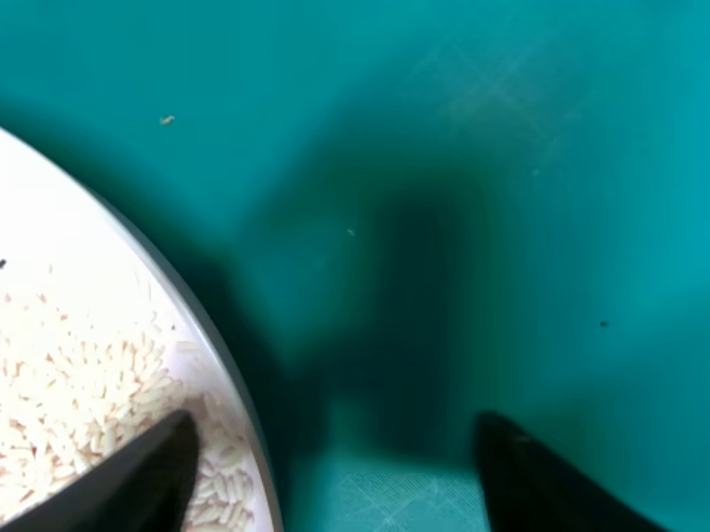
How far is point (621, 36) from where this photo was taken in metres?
0.086

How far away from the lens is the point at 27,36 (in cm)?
10.0

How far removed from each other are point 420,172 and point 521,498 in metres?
0.059

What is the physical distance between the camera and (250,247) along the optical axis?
100 millimetres

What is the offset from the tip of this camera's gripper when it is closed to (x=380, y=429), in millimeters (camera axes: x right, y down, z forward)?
(9, 0, 6)

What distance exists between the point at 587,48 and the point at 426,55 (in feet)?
0.094

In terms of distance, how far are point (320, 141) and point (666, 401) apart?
0.084 meters

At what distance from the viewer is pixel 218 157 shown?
0.098m

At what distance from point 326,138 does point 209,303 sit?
0.140 feet

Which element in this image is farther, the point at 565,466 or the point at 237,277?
the point at 237,277

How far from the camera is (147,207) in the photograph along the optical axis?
101mm

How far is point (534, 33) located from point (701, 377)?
0.072 meters

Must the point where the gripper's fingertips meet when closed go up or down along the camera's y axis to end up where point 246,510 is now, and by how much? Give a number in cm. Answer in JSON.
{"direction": "down", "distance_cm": 1.8}

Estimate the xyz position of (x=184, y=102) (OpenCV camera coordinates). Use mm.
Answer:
(-35, -33, 97)

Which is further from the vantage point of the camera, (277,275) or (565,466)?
(277,275)

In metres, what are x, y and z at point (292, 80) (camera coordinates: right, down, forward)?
(-0.012, -0.036, 0.094)

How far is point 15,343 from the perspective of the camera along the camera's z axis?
0.100m

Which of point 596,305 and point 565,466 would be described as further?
point 596,305

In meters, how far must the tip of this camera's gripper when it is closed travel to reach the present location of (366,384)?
0.012

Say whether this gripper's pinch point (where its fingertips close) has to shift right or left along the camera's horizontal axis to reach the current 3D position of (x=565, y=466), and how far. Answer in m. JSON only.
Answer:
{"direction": "right", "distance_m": 0.035}

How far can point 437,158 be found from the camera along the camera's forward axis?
0.093m

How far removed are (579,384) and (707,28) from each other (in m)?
0.068

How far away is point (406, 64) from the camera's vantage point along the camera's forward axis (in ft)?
0.299

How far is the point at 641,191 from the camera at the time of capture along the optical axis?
8.9 centimetres

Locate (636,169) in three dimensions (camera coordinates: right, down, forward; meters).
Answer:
(0.051, -0.018, 0.089)
